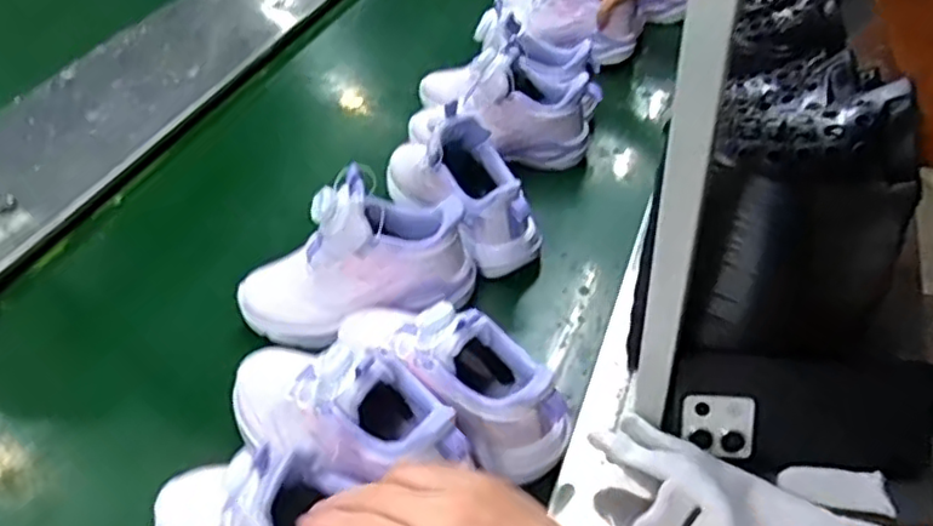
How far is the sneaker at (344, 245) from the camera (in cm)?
63.3
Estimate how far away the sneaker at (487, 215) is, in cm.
70.8
